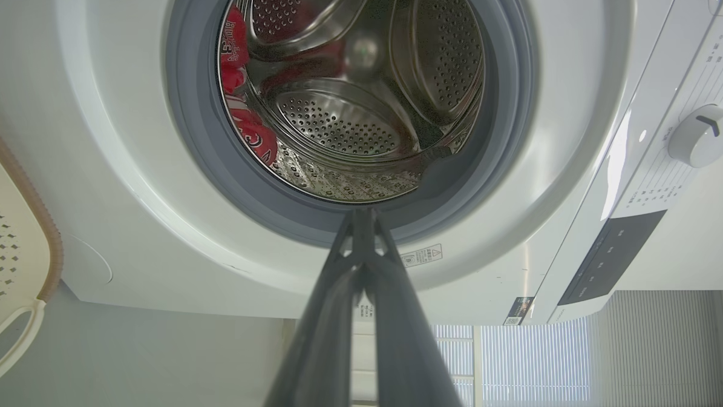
Can you see whether point column 496, row 272 or point column 590, row 39 is farther from the camera? Reply in plain English.
I think point column 496, row 272.
Tell me the distance from the viewpoint to the clothes at column 249, row 126. Reply in plain English.
The camera is 47.5 cm from the clothes at column 249, row 126.
How far is point column 455, row 193 away from the clothes at column 249, row 126? Reply in plain English.
Roughly 33.6 cm.
